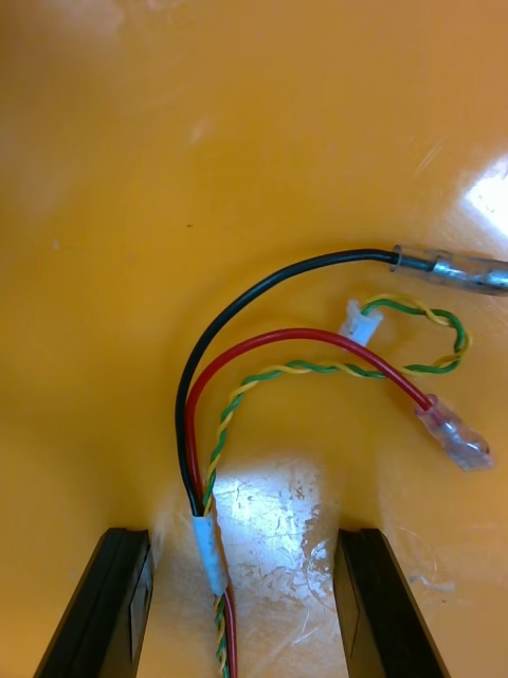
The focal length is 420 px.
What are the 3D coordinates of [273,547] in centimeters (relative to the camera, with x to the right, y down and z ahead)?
(0.7, 5.0, 10.1)

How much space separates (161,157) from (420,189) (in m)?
0.04

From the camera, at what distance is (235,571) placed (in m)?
0.10

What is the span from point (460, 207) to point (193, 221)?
4.6cm

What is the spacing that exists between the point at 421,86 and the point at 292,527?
0.09 metres

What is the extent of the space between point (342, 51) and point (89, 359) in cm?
7.0

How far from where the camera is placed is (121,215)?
0.242ft

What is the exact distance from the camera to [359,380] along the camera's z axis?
84 millimetres

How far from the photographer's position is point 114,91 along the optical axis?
0.07 metres

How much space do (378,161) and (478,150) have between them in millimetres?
16

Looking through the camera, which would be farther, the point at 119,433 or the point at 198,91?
the point at 119,433

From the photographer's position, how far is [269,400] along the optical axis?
86 mm

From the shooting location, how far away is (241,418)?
88mm

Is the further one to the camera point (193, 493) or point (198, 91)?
point (193, 493)

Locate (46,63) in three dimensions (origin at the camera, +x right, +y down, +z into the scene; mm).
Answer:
(-32, -44, 65)

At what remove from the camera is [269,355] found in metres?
0.08

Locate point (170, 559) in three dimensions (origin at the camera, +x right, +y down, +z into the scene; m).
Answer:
(-0.018, 0.055, 0.103)

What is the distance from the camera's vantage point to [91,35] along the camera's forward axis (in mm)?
64

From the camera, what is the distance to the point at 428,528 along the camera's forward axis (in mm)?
97

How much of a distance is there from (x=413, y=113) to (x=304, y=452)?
0.220ft
